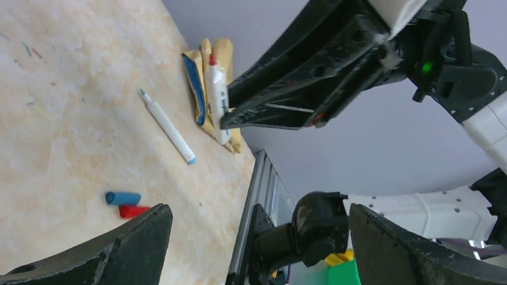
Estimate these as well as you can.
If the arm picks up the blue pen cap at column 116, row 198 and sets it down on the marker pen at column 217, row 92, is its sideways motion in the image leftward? no
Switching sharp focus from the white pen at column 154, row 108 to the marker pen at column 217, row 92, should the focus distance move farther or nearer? nearer
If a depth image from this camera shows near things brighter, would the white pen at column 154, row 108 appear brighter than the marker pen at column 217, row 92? no
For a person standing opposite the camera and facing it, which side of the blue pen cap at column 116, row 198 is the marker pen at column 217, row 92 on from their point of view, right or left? left
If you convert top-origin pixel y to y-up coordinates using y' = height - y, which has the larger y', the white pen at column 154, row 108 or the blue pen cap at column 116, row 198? the white pen
